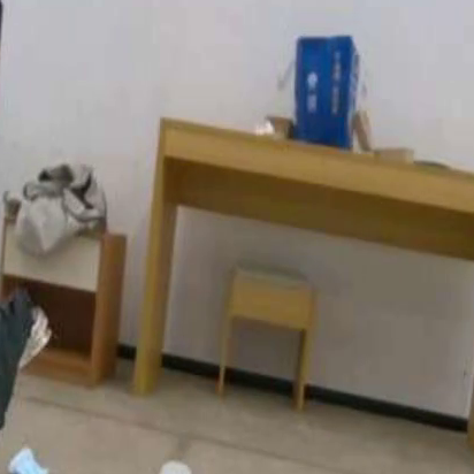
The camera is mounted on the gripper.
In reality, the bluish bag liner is 0.22 metres wide.
